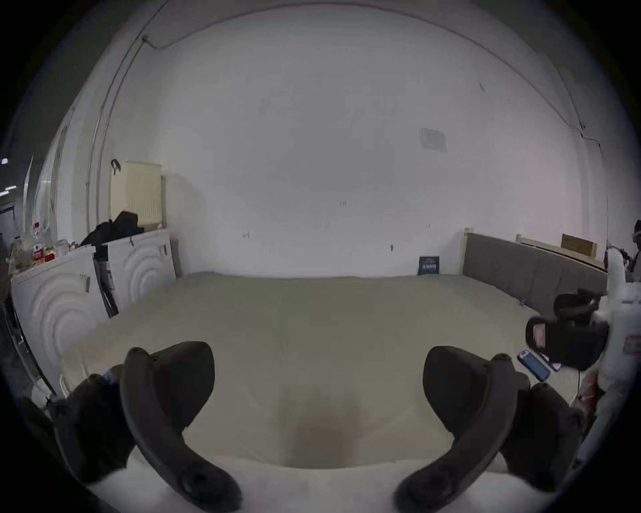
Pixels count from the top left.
[request] Order the spot at 333,420 and the spot at 397,246 by distance to the camera: which is closest?
[reply] spot at 333,420
[request] Please tell me the depth of the spot at 468,234 as seen from the camera. Report lengths in meters. Just the number.
[reply] 1.10
[request] Distance of the spot at 465,172 from the lens? Report lengths in meters. Just the number.
[reply] 1.08
[request] Tell me the distance between the camera and the spot at 284,274. Report lengths in meters. Just the number.
[reply] 1.26
[request] What distance is the spot at 252,247 from the camera at? Report lengths in meters. Just the number.
[reply] 1.22
[request] Could you estimate how far the spot at 350,261 is from the camera? Report lengths in meters. Just the number.
[reply] 1.24
[request] Estimate the real-world distance between the spot at 468,234 and the spot at 284,274. Report lengths in meters. Just the number.
[reply] 1.35
